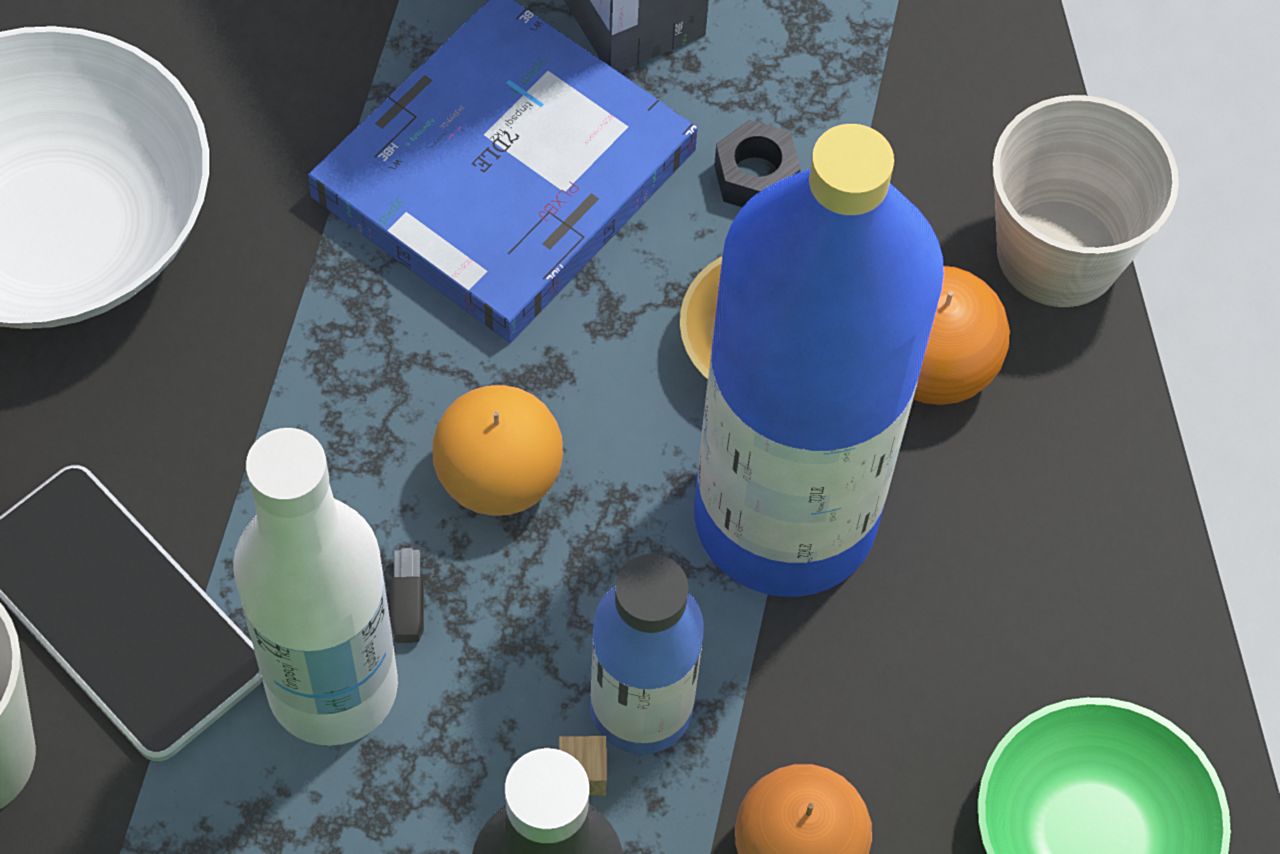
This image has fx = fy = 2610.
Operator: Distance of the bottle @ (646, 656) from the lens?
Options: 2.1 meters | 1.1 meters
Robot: 1.1 meters
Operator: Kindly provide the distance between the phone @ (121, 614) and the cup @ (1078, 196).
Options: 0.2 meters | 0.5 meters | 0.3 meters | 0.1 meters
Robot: 0.5 meters
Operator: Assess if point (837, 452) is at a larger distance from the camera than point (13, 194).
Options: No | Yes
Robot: No
